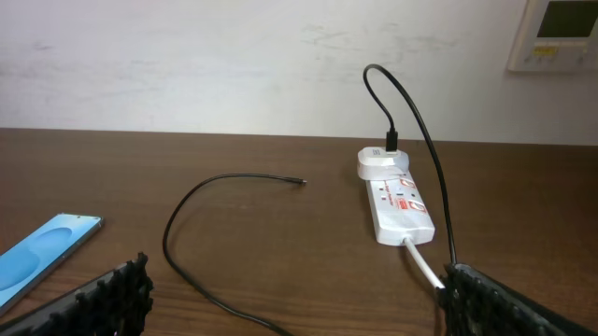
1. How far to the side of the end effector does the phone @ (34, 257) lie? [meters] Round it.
left 0.28 m
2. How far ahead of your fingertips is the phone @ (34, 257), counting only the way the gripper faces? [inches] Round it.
7 in
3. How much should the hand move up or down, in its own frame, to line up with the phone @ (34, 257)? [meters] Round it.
down 0.15 m
